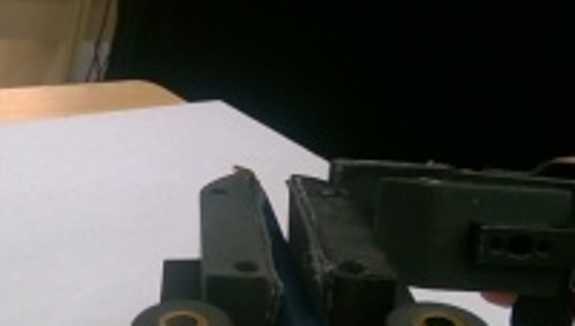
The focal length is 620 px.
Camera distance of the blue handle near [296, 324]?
8.6 centimetres

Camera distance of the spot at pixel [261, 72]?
138.7 centimetres

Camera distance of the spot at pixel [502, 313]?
43.2 centimetres

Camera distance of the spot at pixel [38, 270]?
30.5 centimetres

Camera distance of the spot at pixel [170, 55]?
152.0 centimetres

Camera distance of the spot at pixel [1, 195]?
35.4 centimetres

